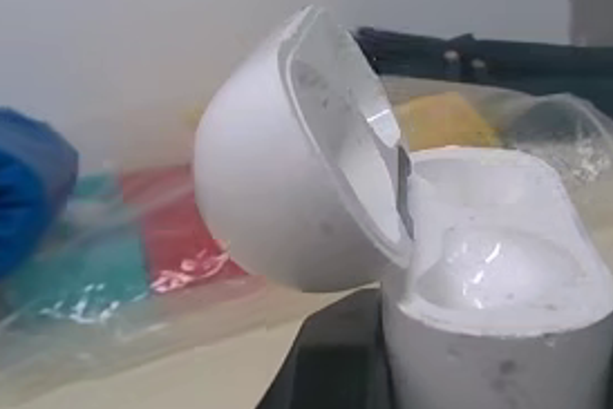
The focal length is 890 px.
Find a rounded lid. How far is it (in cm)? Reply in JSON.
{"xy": [303, 162], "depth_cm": 7.2}
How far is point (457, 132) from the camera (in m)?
0.569
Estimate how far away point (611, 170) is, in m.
0.522
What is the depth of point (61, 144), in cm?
51.1
